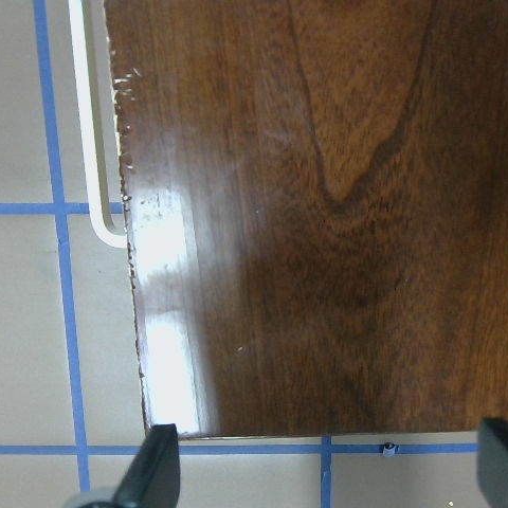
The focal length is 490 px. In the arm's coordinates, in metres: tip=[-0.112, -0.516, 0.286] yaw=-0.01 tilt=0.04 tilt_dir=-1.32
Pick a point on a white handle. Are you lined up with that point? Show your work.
White handle: pixel (98, 214)
Spot straight below the gripper: (311, 350)
Offset right in the image ≈ -0.118 m
Offset up in the image ≈ 0.065 m
Image right, in the arm's axes = (cos(yaw), sin(yaw)) = (cos(-0.01), sin(-0.01)) = (1.000, -0.010)
Image up, in the arm's axes = (-sin(yaw), cos(yaw)) = (0.010, 1.000)
Move = offset right × image right + offset up × image up = -0.118 × (1.000, -0.010) + 0.065 × (0.010, 1.000) = (-0.117, 0.066) m
Target = tip + move = (-0.112, -0.516) + (-0.117, 0.066) = (-0.229, -0.450) m
Distance to move = √((-0.117)² + 0.066²) = 0.134 m
Lined up (within 0.02 m)? 0.134 ≥ 0.02, so no
